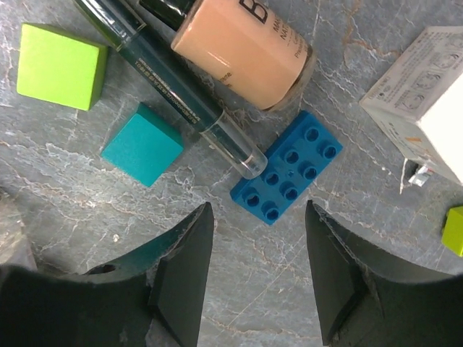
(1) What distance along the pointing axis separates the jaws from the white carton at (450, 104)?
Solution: Something like 3.2 centimeters.
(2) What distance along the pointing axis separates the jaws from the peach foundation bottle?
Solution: Something like 3.2 centimeters.
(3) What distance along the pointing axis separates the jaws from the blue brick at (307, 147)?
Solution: Something like 4.0 centimeters.
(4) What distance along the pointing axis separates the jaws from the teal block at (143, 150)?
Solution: Something like 1.1 centimeters.
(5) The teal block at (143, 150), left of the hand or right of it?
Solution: Easy: left.
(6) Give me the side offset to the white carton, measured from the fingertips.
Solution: Close to 8.7 centimeters right.
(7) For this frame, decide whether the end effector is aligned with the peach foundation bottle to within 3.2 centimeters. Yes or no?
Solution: No
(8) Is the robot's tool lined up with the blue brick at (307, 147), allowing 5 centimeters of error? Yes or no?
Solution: Yes
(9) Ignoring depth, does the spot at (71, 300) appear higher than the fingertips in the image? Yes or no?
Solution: No.
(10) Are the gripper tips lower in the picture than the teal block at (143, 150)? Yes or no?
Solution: Yes.
